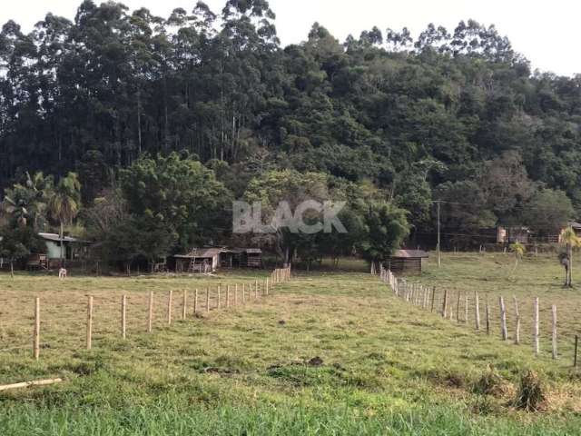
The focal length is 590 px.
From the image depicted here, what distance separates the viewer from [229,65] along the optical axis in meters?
79.8

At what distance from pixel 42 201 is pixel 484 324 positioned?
1813 inches

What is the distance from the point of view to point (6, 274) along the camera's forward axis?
4559cm

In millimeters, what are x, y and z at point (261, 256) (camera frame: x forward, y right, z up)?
(58906, -2865, -3866)

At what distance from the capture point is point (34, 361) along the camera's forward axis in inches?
428

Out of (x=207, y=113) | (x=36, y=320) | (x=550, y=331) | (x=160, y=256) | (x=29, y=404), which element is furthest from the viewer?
(x=207, y=113)

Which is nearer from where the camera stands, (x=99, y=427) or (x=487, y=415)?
(x=99, y=427)

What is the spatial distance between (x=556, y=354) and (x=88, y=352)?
10726 millimetres

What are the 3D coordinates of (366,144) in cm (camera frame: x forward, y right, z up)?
(7844, 1011, 975)

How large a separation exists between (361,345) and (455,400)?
198 inches

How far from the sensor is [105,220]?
5438 centimetres

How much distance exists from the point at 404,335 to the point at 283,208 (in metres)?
38.7

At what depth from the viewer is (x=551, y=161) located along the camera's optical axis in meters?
78.1

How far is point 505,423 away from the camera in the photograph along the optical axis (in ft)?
21.9

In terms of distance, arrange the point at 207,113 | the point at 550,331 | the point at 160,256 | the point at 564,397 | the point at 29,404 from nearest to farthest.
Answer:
the point at 29,404 → the point at 564,397 → the point at 550,331 → the point at 160,256 → the point at 207,113

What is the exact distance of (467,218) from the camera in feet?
218

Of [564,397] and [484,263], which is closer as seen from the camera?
[564,397]

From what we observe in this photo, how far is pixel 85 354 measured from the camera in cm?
1172

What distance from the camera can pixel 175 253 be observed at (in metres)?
53.6

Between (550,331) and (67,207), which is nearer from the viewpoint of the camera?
(550,331)

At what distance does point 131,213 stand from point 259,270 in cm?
1288

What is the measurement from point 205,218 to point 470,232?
31.3 meters

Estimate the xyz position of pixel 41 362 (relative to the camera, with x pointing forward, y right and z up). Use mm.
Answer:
(10711, -4540, -2638)
